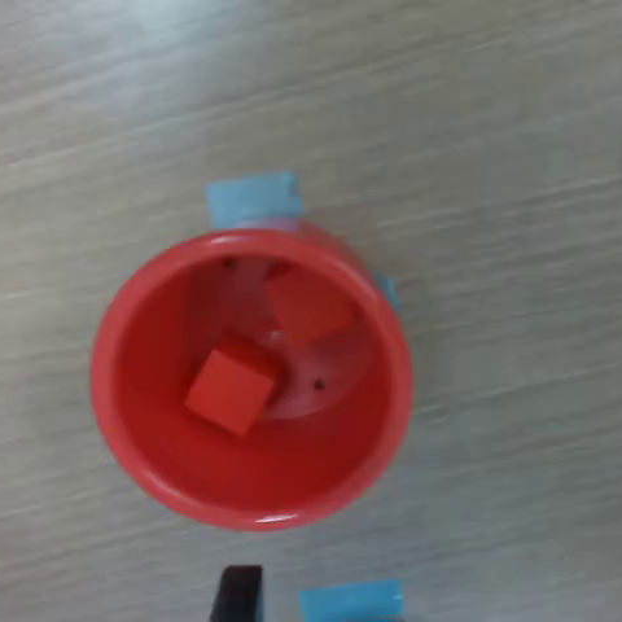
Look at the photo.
Input: Horizontally speaking, is the red cup between the red cube at (237,381) and the right edge of the image?
A) no
B) yes
Output: B
Input: If the red cube at (237,381) were mistakenly moved to exactly where the red cup is, would it shift to the right or left?
A) right
B) left
Output: A
Input: Would you advise leaving a smaller empty area for the red cube at (237,381) than for the red cup on a desk?
A) no
B) yes
Output: B
Input: After setting the jaws for the red cup and then reaching for the red cube at (237,381), is the jaw gap too wide or too narrow?
A) too wide
B) too narrow
Output: A
